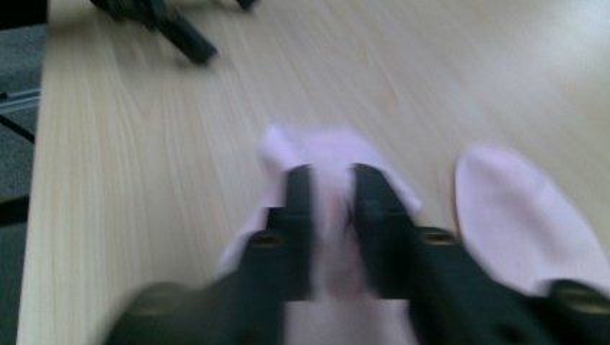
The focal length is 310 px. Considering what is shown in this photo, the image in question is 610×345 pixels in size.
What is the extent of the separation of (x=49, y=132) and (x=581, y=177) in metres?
0.377

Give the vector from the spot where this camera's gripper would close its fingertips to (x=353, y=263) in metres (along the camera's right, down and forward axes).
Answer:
(0.017, 0.043, 0.056)

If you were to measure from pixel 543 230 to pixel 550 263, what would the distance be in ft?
0.071

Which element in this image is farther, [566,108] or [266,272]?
[566,108]

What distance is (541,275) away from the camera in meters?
0.178

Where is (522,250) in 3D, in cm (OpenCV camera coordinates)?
(13.1, 4.7, 18.7)

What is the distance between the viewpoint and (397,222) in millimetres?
80

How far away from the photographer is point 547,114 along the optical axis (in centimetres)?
25.4

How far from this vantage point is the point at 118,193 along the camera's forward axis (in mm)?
194

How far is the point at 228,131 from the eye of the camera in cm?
22.4

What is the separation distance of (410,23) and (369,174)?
0.270 m

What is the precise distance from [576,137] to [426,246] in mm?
257

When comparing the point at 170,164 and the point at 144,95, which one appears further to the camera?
the point at 144,95

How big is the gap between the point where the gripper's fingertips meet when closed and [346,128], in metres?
0.127

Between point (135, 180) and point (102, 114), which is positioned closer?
point (135, 180)

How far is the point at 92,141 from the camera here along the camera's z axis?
0.704 ft

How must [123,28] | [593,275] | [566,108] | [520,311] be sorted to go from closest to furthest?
[520,311], [593,275], [566,108], [123,28]

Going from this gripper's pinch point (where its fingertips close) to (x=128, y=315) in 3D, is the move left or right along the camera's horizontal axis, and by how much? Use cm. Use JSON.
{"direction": "left", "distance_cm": 3.9}

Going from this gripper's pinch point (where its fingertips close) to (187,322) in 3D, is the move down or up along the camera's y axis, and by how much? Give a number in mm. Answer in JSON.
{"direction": "down", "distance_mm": 18}

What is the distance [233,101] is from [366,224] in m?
0.184

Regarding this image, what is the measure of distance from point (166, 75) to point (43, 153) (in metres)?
0.101

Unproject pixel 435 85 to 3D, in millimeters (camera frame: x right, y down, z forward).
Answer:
(111, -73, 264)

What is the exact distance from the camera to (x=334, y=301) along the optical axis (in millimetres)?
165

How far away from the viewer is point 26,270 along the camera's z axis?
167 millimetres

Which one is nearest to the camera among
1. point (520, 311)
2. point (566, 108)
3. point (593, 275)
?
point (520, 311)

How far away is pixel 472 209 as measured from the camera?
0.654ft

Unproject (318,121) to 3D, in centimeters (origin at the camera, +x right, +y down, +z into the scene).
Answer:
(1.1, -3.8, 23.4)
